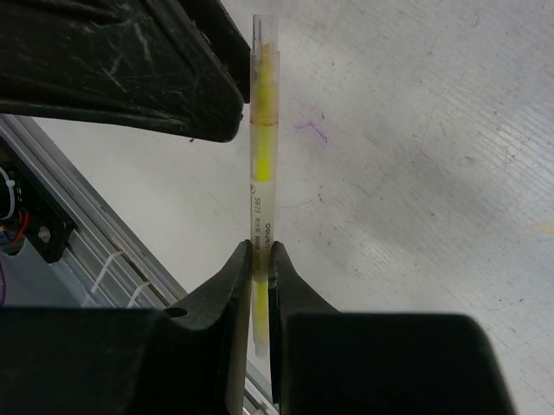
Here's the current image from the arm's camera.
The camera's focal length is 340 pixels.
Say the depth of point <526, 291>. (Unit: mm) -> 198 mm.
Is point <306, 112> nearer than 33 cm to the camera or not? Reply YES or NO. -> YES.
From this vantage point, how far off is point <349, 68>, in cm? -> 22.1 cm.
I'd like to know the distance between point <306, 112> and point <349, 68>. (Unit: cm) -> 4.0 cm.
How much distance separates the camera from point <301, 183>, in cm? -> 24.9 cm.
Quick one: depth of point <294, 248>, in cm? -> 26.0 cm.
